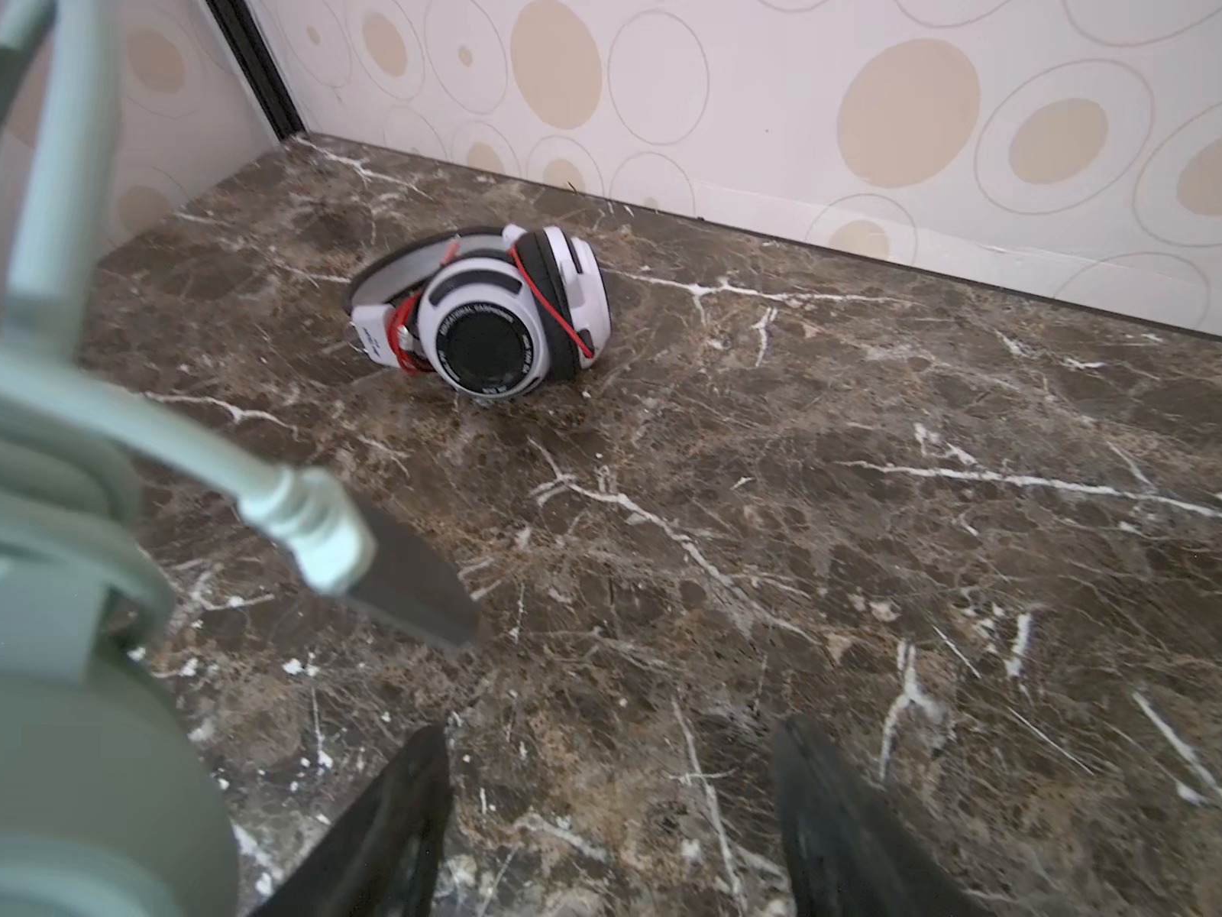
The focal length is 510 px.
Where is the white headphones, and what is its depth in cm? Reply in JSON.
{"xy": [480, 307], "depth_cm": 33.6}
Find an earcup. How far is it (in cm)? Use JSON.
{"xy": [536, 256], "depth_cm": 34.3}
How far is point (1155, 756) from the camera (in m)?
0.252
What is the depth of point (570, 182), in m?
0.605
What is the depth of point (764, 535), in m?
0.329
